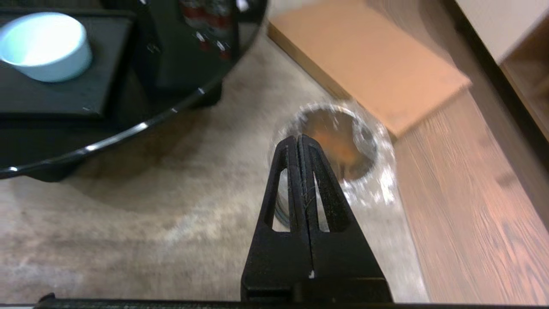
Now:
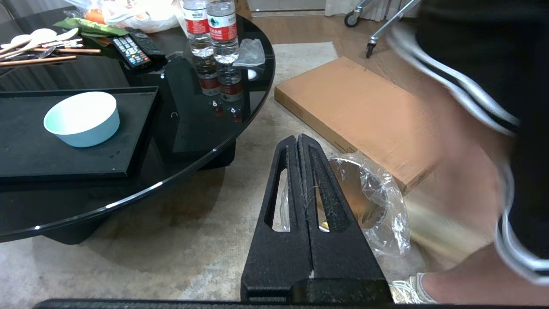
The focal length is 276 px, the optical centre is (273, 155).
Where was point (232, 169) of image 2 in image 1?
[218, 109]
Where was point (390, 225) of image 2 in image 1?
[379, 180]
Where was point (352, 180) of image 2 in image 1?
[343, 130]
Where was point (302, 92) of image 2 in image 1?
[296, 28]
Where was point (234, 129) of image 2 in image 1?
[221, 68]
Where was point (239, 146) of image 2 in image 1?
[227, 84]
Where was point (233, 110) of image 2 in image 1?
[220, 44]
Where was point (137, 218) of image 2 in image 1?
[119, 158]
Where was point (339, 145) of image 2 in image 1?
[332, 90]
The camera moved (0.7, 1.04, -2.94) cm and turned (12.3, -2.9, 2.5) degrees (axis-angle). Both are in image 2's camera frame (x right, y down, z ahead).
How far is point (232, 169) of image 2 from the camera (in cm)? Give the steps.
Match in image 1: (218, 109)
Lens distortion: small
Without the rotation = (218, 109) rotated by (-12.3, 2.9, -2.5) degrees = (232, 171)
Shift in y = 171 - 169 = 2 px, too small to triangulate
Estimated depth ~ 102.3 cm
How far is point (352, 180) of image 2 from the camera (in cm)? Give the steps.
Match in image 1: (343, 130)
Lens distortion: small
Without the rotation = (343, 130) rotated by (-12.3, 2.9, -2.5) degrees = (358, 186)
Shift in x = 358 - 352 = 6 px, too small to triangulate
Estimated depth ~ 65.3 cm
